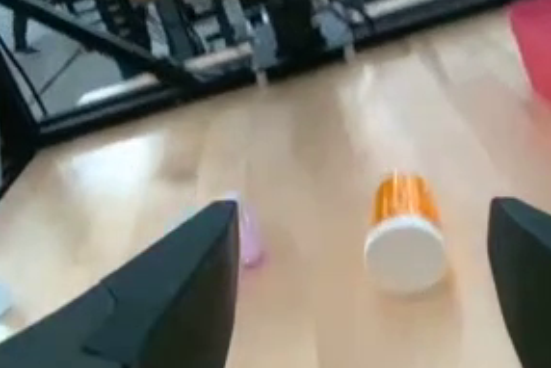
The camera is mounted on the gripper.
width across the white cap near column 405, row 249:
0.042 m
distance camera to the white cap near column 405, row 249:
0.335 m
